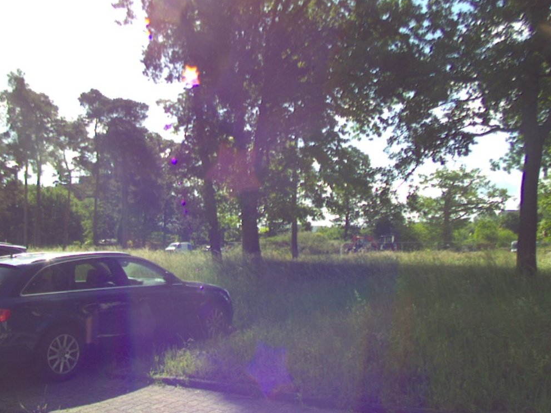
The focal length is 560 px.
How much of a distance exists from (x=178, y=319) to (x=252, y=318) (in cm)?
217

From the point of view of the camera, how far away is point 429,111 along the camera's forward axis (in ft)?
55.2

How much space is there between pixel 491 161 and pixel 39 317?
4959 centimetres

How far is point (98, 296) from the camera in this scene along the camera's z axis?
645 centimetres

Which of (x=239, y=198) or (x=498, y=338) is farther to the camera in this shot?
(x=239, y=198)

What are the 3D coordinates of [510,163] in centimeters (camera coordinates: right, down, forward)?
(1923, -333, 5042)

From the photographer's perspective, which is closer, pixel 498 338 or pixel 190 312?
pixel 498 338

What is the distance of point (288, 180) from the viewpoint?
105 ft

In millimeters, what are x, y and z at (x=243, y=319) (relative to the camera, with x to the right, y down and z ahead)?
(-540, 1840, 9294)

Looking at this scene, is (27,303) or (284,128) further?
(284,128)

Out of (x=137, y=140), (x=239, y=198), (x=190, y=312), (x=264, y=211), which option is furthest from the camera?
(x=137, y=140)

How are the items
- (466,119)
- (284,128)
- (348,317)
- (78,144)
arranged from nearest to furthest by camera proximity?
(348,317) < (466,119) < (284,128) < (78,144)

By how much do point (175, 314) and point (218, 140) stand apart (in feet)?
72.1

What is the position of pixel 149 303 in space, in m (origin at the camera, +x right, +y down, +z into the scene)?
(-1.64, 1.23, 7.07)

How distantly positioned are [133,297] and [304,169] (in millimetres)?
27105

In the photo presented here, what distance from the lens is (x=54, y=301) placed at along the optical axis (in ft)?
19.3

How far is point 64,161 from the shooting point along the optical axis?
217 feet

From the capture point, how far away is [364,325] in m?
7.24

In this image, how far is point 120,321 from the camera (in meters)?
6.73

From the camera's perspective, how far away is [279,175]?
32.5m

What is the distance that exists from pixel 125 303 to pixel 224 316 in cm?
206

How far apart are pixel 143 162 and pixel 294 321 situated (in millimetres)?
56427

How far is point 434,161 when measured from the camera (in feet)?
80.8
